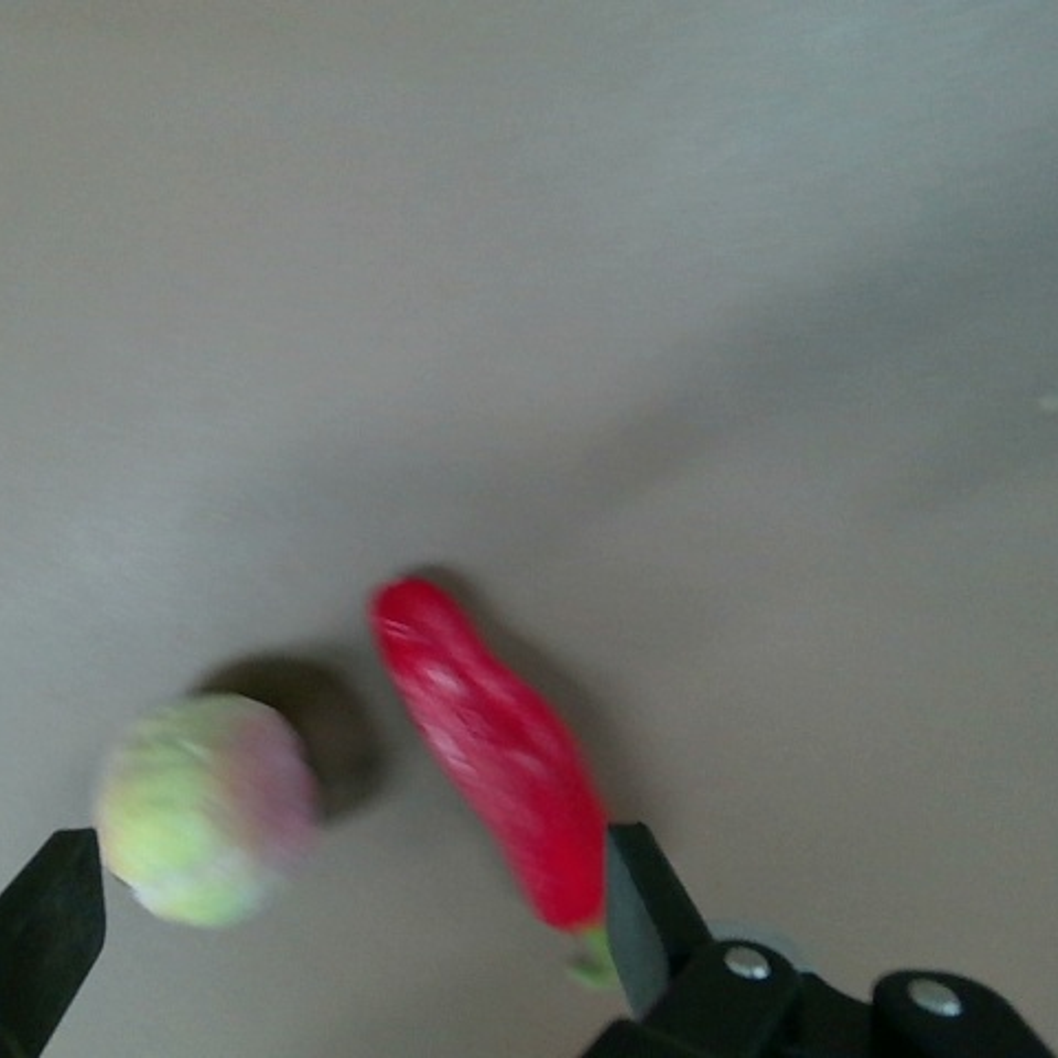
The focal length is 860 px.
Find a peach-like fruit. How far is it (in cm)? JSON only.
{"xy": [203, 810], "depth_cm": 27.5}
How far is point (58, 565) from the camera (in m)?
0.339
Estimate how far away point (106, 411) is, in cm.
31.8
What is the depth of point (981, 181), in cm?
23.9
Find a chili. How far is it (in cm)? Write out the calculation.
Location: (497, 750)
Edge pixels: (454, 781), (556, 716)
Apparent size = √((556 - 454)² + (781 - 716)²) = 121 px
Physical size ≈ 4.2 cm
Depth = focal length · physical size / apparent size = 860 · 4.2 / 121 = 29.9 cm
